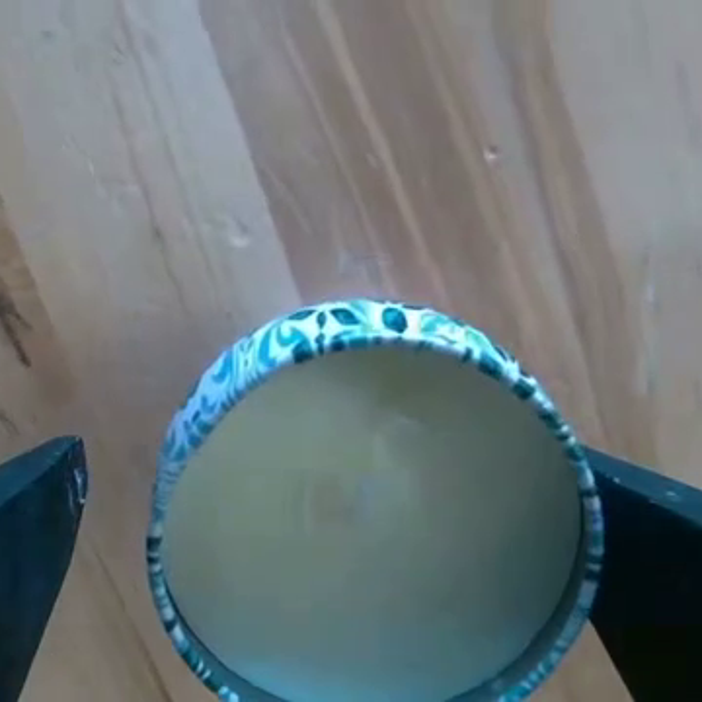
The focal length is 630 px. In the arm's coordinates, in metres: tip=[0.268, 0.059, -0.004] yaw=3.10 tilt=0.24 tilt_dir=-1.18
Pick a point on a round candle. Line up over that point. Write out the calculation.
Round candle: at (373, 527)
Going straight down, the gripper lands at: (323, 459)
Error right in the image ≈ 0.008 m
Error up in the image ≈ -0.007 m
Image right, in the arm's axes = (cos(yaw), sin(yaw)) = (cos(3.10), sin(3.10)) = (-0.999, 0.042)
Image up, in the arm's axes = (-sin(yaw), cos(yaw)) = (-0.042, -0.999)
Move = error right × image right + error up × image up = 0.008 × (-0.999, 0.042) + (-0.007) × (-0.042, -0.999) = (-0.008, 0.007) m
Target = tip + move = (0.268, 0.059) + (-0.008, 0.007) = (0.260, 0.066) m
Length of the move = √((-0.008)² + 0.007²) = 0.011 m
Lined up already (within 0.02 m)? 0.011 < 0.02, so yes
